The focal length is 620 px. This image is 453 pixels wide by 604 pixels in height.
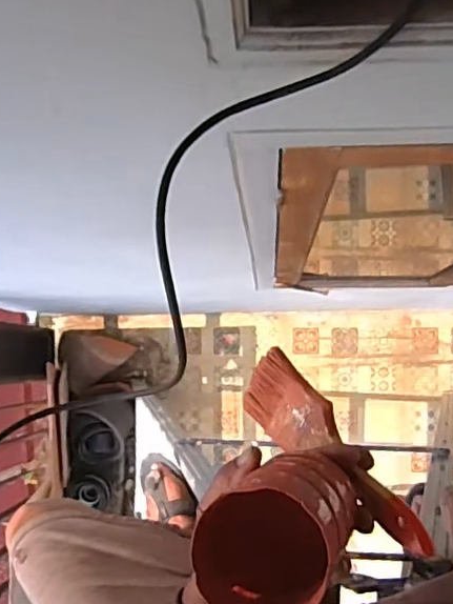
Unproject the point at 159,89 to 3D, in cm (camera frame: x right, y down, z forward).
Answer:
(-12.6, -39.6, 124.2)

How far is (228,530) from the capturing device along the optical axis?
38.8 centimetres

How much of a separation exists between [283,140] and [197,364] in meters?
2.017

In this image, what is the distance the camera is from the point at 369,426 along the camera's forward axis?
2517 millimetres

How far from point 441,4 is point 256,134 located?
0.224m

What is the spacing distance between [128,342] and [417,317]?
1.195 m

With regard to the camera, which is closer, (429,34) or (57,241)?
(429,34)

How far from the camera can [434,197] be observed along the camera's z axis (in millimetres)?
2515

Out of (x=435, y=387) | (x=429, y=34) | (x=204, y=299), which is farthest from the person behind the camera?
(x=435, y=387)

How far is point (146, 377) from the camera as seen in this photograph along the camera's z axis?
8.444ft

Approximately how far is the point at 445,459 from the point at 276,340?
4.437 feet

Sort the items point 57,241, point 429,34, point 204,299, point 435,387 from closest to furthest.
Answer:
point 429,34 < point 57,241 < point 204,299 < point 435,387

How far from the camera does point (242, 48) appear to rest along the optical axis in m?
0.443

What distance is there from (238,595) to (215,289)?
1762 millimetres

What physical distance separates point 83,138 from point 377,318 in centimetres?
161.0

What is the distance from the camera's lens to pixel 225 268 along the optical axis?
2058mm

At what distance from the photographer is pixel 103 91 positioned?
4.066 feet

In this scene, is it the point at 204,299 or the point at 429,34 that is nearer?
the point at 429,34

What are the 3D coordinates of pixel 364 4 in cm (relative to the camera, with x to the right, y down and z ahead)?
(9.3, -19.5, 43.6)

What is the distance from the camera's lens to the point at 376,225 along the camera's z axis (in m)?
2.591

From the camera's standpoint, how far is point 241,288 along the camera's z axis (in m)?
2.095

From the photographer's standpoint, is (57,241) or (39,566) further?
(57,241)

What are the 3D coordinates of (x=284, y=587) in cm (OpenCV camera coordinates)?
(3.7, 18.5, 38.1)
